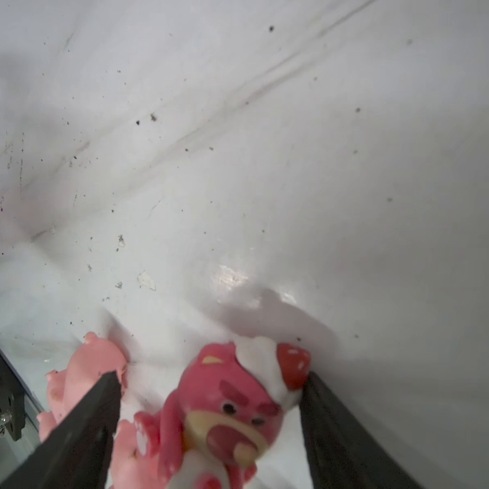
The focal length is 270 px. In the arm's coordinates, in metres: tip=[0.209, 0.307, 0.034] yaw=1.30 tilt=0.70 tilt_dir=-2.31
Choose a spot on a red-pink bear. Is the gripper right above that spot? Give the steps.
Red-pink bear: pixel (224, 406)
Going straight down, the gripper lands at: (203, 387)
Offset right in the picture ≈ 0.012 m
Offset up in the picture ≈ 0.003 m
Picture right, in the arm's axes = (cos(yaw), sin(yaw)) = (cos(1.30), sin(1.30)) = (0.267, 0.964)
Picture up, in the arm's axes = (-sin(yaw), cos(yaw)) = (-0.964, 0.267)
Move = offset right × picture right + offset up × picture up = 0.012 × (0.267, 0.964) + 0.003 × (-0.964, 0.267) = (0.000, 0.012) m
Target = tip + move = (0.209, 0.307) + (0.000, 0.012) = (0.209, 0.319) m
Distance to move = √(0.000² + 0.012²) = 0.012 m
Lined up (within 0.02 m)? 0.012 < 0.02, so yes
